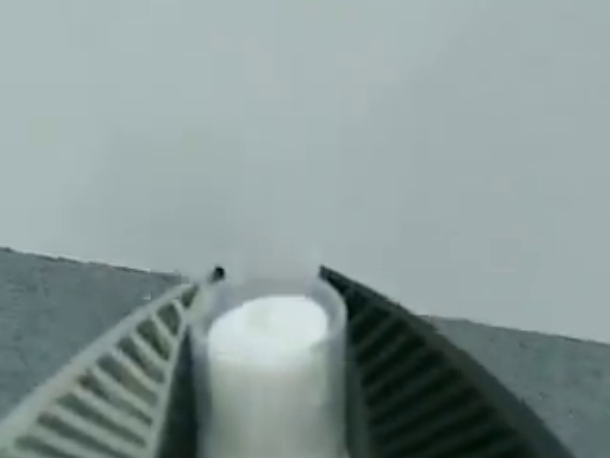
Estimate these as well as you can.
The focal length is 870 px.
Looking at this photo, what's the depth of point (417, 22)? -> approximately 445 mm
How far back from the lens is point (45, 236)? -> approximately 514 mm
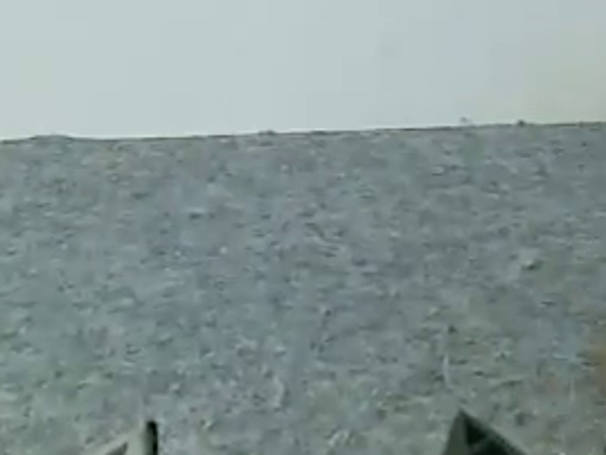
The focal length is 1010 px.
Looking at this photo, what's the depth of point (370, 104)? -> approximately 614 mm
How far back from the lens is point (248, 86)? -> approximately 610 mm
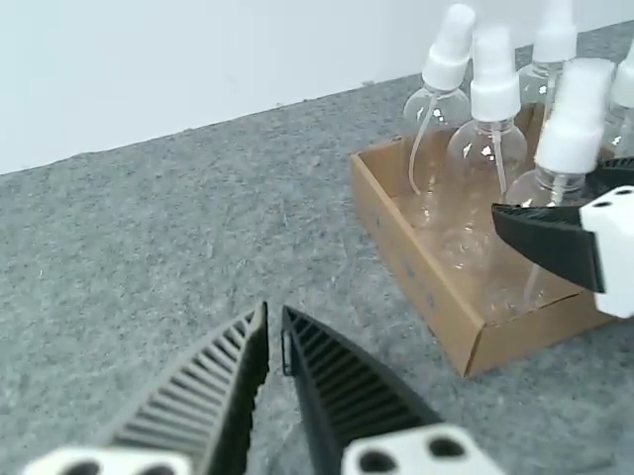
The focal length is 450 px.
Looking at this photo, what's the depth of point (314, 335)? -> approximately 115 mm
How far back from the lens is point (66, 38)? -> approximately 448 mm
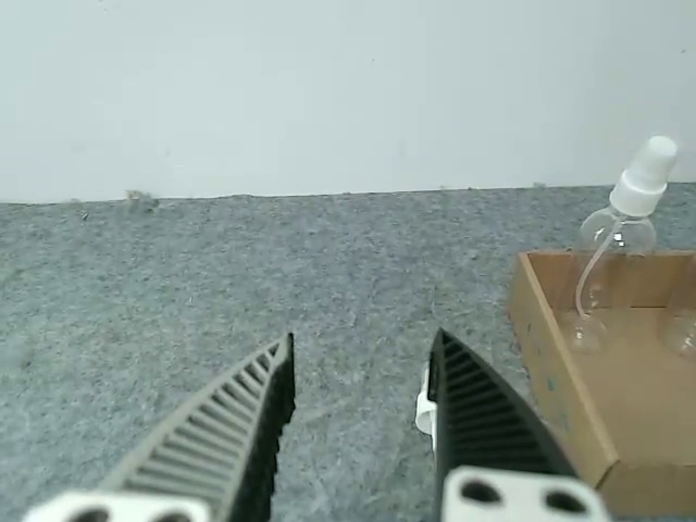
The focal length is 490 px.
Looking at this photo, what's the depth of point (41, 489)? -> approximately 333 mm
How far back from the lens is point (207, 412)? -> approximately 96 mm
